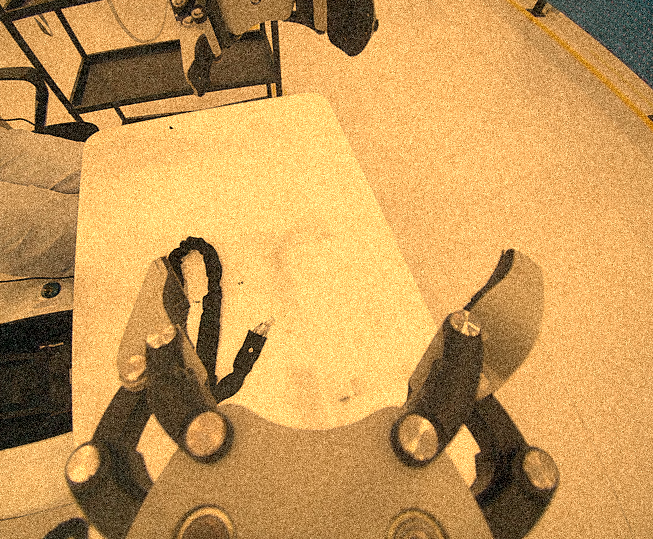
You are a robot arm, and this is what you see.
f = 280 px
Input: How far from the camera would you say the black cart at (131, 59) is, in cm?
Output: 98.2
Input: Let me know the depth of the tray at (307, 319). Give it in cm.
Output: 46.0
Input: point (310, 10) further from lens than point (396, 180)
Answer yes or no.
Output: no
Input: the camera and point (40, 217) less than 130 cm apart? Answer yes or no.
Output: yes
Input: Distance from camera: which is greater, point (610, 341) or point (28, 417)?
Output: point (610, 341)
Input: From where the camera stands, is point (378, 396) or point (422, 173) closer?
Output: point (378, 396)
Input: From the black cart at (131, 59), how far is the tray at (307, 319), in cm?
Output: 127.5
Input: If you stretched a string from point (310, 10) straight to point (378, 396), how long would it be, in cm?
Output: 46.3
